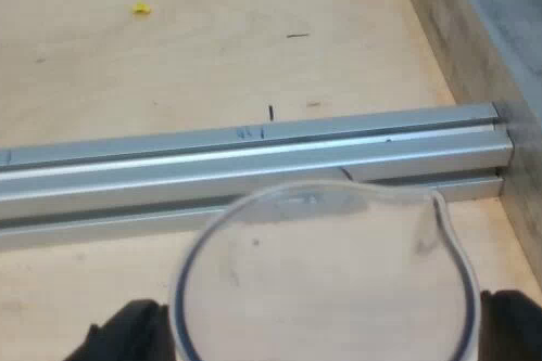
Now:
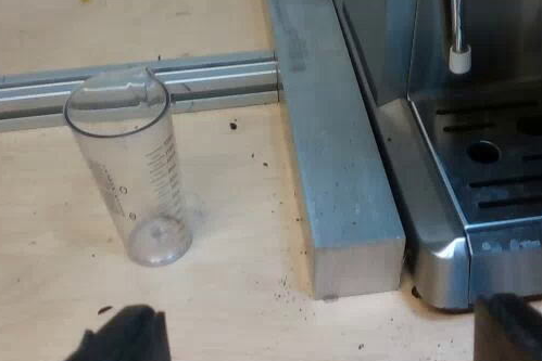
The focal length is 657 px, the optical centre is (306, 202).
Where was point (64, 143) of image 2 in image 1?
[117, 276]
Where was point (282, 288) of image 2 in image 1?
out of view
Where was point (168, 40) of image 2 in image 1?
[282, 79]
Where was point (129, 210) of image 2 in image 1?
out of view
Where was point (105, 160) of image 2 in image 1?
out of view
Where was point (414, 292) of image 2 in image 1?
out of view
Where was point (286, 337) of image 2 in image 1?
out of view
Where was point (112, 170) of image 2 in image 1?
out of view
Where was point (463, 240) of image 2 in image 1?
out of view
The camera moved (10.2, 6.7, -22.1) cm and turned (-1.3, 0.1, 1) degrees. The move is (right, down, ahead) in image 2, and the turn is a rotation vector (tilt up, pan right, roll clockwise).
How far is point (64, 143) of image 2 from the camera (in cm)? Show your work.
In image 1: (117, 276)
Lens distortion: small
Without the rotation = (117, 276) rotated by (1.3, -0.1, -1) degrees = (117, 264)
Disparity in y = 264 − 143 = 121 px
Pixels from centre = 264 − 202 = 62 px
Depth = (focal length × move down − pixels from centre × move ahead) / disparity = (657 × 6.7 − 62 × (-22.1)) / 121 = (4401.9 − (-1370.2)) / 121 = 5772.1 / 121 = 47.7 cm
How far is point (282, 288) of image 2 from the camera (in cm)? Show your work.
In image 1: out of view, so can't triangulate
Estimated depth ≈ 38.9 cm
